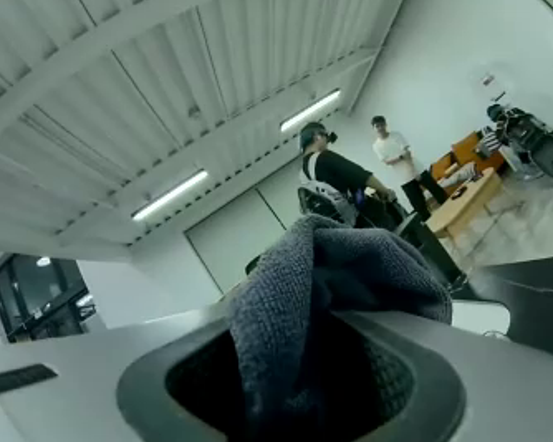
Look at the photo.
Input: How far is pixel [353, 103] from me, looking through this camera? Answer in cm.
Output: 475 cm
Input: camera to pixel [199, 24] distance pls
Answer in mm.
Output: 1609 mm
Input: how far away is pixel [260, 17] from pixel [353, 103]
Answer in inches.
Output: 135 in
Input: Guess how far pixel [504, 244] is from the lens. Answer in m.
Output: 1.59 m
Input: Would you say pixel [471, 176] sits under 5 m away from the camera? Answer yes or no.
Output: Yes
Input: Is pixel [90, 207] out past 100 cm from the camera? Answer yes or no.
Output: Yes
